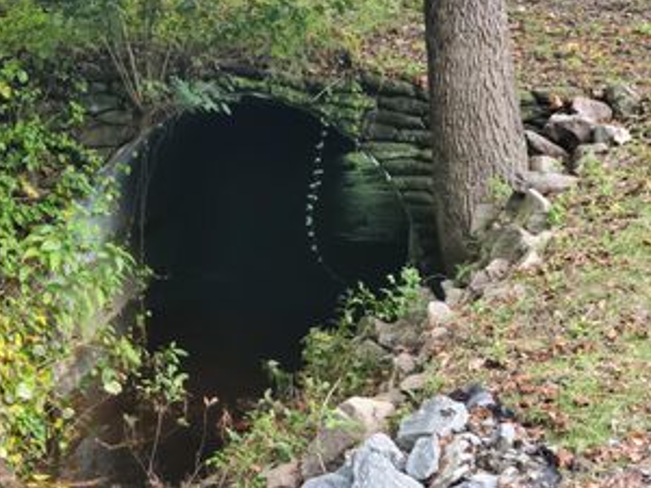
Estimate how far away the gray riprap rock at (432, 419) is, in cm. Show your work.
Edge pixels: (395, 436), (468, 410)
True size ≈ 35.5 cm
Size in the image = sqrt((468 - 395)^2 + (436 - 410)^2) = 77 px
Focal length ≈ 1110 px
Depth = focal length * true size / size in the image = 1110 * 35.5 / 77 = 511.8 cm
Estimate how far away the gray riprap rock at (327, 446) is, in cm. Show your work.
Edge pixels: (302, 478), (356, 424)
True size ≈ 38.2 cm
Size in the image = sqrt((356 - 302)^2 + (478 - 424)^2) = 76 px
Depth = focal length * true size / size in the image = 1110 * 38.2 / 76 = 557.9 cm
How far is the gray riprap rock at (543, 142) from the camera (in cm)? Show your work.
Edge pixels: (523, 133), (567, 156)
True size ≈ 37.1 cm
Size in the image = sqrt((567 - 523)^2 + (156 - 133)^2) = 50 px
Depth = focal length * true size / size in the image = 1110 * 37.1 / 50 = 823.6 cm
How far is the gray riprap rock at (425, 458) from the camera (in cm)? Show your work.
Edge pixels: (422, 436), (422, 482)
True size ≈ 20.1 cm
Size in the image = 482 - 436 = 46 px
Depth = focal length * true size / size in the image = 1110 * 20.1 / 46 = 485.0 cm
